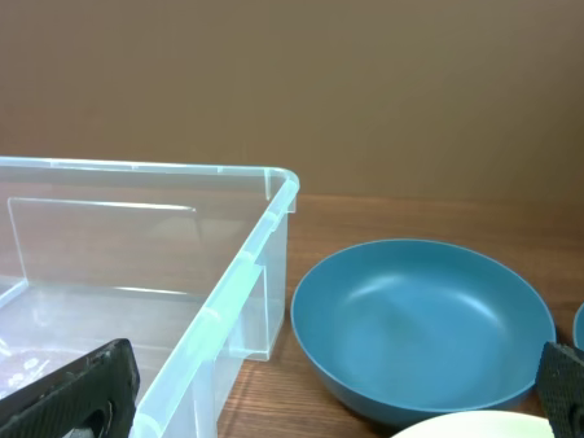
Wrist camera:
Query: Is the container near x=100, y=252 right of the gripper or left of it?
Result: left
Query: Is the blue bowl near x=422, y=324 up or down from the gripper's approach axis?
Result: down
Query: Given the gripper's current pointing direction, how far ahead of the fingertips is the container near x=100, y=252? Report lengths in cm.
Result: approximately 27.6 centimetres
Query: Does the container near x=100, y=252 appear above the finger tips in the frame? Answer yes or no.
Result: yes
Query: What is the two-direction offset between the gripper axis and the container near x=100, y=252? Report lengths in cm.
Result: left by 24.2 centimetres, then down by 13.6 centimetres
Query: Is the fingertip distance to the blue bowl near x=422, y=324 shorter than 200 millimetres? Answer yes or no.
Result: no
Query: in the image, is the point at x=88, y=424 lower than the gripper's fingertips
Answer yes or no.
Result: yes
